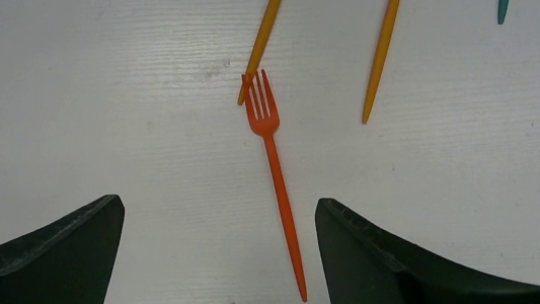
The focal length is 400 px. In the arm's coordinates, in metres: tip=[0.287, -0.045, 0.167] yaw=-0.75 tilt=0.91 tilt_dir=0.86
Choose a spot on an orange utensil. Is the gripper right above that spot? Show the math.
Orange utensil: pixel (260, 103)
Going straight down, the gripper lands at: (235, 188)
Offset right in the image ≈ 0.019 m
Offset up in the image ≈ 0.064 m
Image right, in the arm's axes = (cos(yaw), sin(yaw)) = (cos(-0.75), sin(-0.75)) = (0.732, -0.682)
Image up, in the arm's axes = (-sin(yaw), cos(yaw)) = (0.682, 0.732)
Move = offset right × image right + offset up × image up = 0.019 × (0.732, -0.682) + 0.064 × (0.682, 0.732) = (0.058, 0.034) m
Target = tip + move = (0.287, -0.045) + (0.058, 0.034) = (0.345, -0.011) m
Distance to move = √(0.058² + 0.034²) = 0.067 m
Lined up (within 0.02 m)? 0.067 ≥ 0.02, so no
